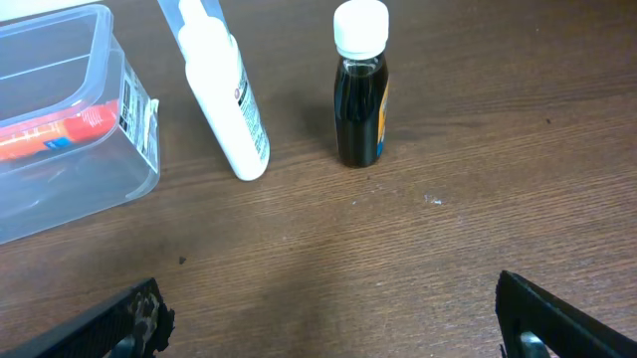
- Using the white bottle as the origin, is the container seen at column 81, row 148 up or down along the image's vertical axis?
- Down.
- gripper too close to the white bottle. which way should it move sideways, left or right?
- Right.
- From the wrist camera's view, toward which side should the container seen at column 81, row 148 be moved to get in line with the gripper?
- Right.
